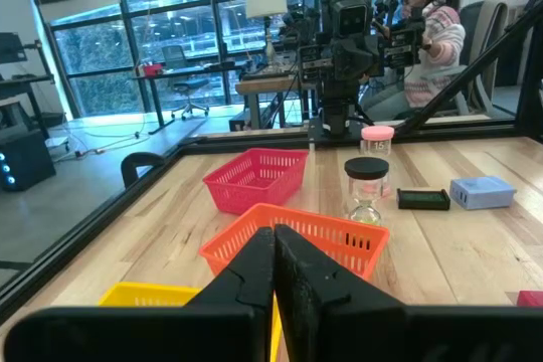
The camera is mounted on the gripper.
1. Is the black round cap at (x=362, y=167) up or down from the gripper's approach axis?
down
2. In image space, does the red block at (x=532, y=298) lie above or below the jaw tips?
below
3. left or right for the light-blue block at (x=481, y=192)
right
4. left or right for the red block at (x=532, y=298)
right
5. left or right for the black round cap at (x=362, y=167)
right
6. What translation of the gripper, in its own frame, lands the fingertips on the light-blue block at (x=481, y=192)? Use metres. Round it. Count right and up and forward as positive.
0.29, -0.10, 0.29
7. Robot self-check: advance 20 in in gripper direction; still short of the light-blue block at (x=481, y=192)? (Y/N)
N
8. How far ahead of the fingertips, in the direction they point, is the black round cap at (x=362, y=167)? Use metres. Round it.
0.24
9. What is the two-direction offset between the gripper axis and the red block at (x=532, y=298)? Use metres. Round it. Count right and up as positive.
0.23, -0.12
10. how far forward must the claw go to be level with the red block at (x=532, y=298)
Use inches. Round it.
5
